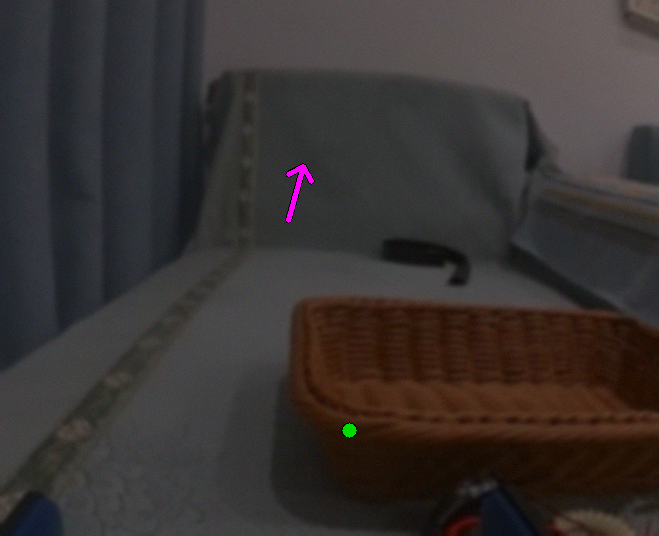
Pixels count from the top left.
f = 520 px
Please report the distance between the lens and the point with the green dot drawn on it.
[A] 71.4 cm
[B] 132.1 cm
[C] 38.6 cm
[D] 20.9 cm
D
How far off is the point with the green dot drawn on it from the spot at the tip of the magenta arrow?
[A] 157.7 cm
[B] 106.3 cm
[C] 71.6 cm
B
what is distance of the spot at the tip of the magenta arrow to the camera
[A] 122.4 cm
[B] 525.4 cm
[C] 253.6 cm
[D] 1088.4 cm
A
